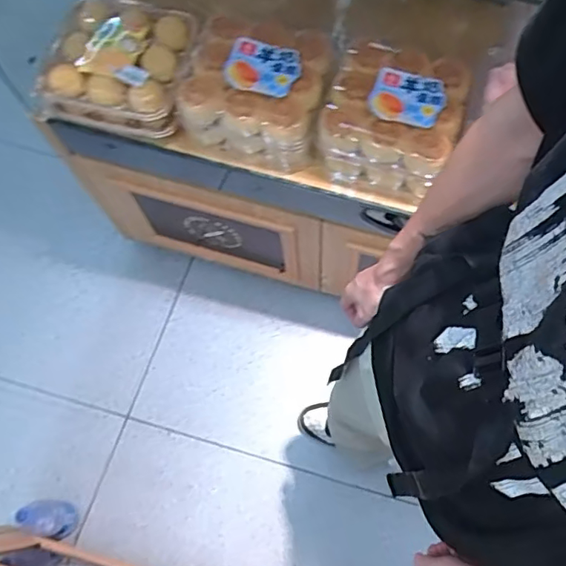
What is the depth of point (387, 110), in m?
0.806
